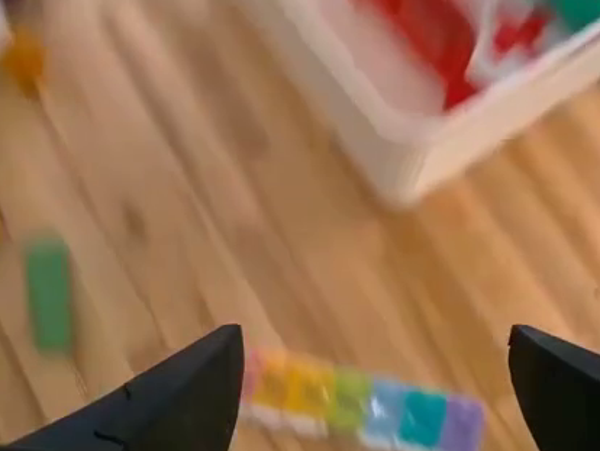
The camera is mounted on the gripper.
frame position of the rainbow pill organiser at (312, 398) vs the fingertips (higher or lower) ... lower
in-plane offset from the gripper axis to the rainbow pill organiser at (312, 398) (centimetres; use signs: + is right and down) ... (-4, 21)
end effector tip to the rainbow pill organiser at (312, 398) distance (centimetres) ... 33
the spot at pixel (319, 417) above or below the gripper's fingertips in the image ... below
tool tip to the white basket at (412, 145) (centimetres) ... 16
